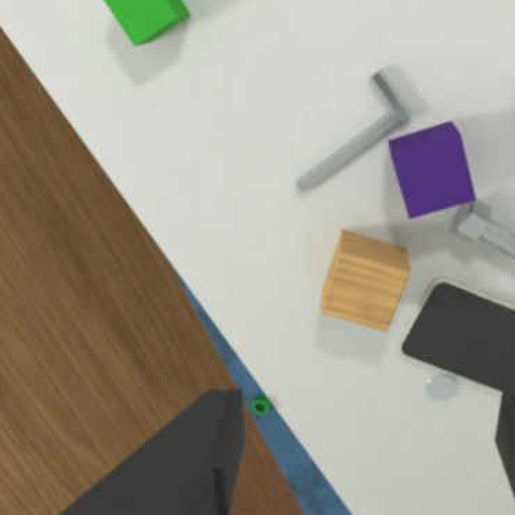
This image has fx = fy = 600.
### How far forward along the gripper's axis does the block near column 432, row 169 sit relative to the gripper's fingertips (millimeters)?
221 millimeters.

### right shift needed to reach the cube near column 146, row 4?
No.

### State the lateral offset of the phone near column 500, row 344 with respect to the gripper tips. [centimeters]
11.2 centimeters right.

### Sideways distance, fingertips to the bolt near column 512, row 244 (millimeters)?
108 millimeters right.

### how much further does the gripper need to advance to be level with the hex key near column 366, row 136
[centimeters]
25.6 centimeters.

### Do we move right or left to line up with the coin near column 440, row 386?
Right.

